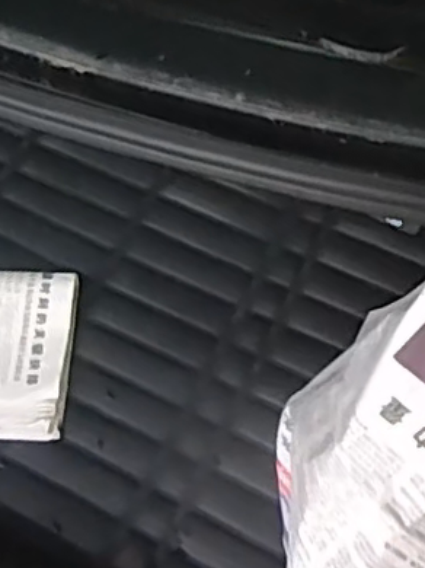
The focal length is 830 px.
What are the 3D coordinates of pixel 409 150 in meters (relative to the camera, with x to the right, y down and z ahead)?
(0.119, -0.080, 0.498)

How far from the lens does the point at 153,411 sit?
0.99m

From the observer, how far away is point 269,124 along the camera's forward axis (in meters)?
0.51

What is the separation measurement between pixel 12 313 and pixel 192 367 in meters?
0.23

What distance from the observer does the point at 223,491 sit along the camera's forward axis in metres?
0.93

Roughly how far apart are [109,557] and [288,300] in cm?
36.5

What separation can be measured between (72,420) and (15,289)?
180 millimetres

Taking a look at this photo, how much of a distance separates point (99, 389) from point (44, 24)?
1.909 feet

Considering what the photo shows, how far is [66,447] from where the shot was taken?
979mm

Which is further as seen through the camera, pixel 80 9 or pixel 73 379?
pixel 73 379

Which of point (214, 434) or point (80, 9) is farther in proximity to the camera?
point (214, 434)

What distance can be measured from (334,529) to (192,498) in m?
0.46

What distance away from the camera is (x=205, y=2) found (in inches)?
19.70

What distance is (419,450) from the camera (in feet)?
1.47

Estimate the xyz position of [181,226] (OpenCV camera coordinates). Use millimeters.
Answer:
(-42, -76, 1089)

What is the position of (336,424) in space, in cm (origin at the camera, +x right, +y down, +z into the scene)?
(7.2, 8.1, 48.7)

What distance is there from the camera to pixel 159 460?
961 millimetres

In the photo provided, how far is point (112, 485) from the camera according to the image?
0.95 meters

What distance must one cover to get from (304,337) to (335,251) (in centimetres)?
12.0

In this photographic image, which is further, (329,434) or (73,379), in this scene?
(73,379)

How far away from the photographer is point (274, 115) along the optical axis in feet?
1.65
